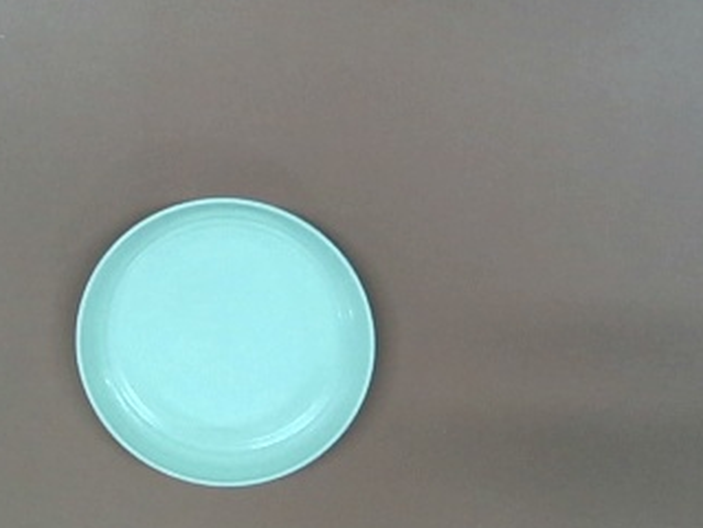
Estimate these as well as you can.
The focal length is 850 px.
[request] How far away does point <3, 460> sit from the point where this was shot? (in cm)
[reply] 59.1
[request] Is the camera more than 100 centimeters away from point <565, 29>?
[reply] No.
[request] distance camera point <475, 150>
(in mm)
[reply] 569
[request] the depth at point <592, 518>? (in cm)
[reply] 62.4
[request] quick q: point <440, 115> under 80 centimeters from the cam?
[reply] Yes.
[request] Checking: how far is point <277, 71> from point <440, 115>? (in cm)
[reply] 11.0
